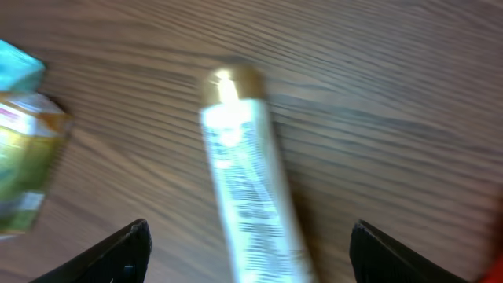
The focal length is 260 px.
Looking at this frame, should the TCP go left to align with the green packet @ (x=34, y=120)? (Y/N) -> Y.
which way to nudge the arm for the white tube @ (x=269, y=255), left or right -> right
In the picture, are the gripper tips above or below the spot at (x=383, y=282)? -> The gripper tips appear above the spot at (x=383, y=282) in the picture.
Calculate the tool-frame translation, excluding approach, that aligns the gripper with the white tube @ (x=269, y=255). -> It's 1.5 cm right and 8.2 cm down in the gripper's frame.
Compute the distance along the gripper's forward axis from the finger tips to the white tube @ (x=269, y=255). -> Looks like 6.2 cm.
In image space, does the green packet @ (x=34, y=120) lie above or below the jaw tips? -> The green packet @ (x=34, y=120) appears above the jaw tips in the image.
